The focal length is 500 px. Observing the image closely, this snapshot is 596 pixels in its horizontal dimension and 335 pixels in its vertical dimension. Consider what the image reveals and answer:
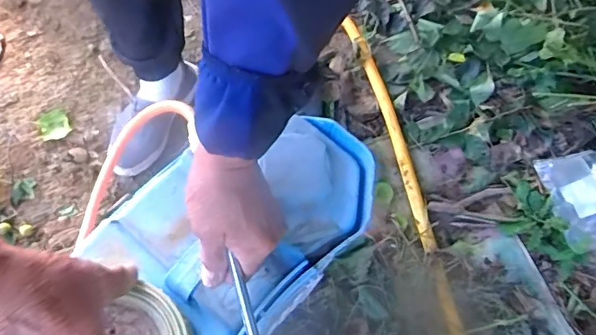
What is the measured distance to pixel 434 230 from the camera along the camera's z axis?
973 mm

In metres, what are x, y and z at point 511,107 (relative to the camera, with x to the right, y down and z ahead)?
(0.436, -0.124, 1.010)

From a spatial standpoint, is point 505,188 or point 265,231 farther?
point 505,188

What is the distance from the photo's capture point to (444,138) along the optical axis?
1022 mm

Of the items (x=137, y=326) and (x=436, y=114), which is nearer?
(x=137, y=326)

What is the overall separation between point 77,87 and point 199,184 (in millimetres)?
776

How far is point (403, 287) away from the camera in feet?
2.988

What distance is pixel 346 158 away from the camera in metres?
0.543

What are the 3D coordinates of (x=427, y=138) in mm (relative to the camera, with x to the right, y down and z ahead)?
(266, -60, 1020)

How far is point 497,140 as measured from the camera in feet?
3.317

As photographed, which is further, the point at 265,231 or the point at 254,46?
the point at 265,231

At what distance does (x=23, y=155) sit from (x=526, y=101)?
1.002m

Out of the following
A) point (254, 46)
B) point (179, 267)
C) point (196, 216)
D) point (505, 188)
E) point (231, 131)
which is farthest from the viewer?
point (505, 188)

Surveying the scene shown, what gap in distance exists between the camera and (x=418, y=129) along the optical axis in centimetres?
102.9

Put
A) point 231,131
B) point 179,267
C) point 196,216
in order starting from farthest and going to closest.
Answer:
1. point 179,267
2. point 196,216
3. point 231,131

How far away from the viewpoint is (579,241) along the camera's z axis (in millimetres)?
903

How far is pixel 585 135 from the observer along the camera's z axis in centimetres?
101.5

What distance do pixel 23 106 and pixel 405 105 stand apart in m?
0.783

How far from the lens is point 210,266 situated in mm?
430

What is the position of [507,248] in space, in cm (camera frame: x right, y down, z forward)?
(39.6, 15.1, 94.7)

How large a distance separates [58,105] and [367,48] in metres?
0.655

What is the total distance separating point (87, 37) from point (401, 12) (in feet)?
2.316

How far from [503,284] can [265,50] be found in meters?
0.764
